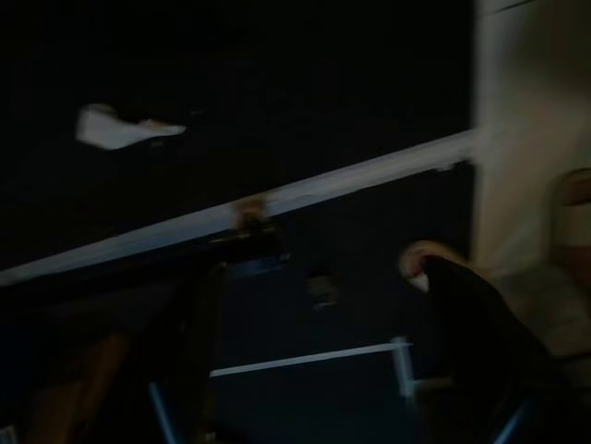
1. how far away is the point at [558, 290] from the camera in this shot
No need to be exact.
~87 cm
2. Compute the depth of the point at [350, 192] in camera coordinates. No need to be exact.
~56 cm
3. Measure the point at [577, 302] to the point at [535, 228], straight line. No need to be exact.
~26 cm
4. Could you estimate how far the point at [502, 310] is from the camera? No need to be exact.
~8 cm
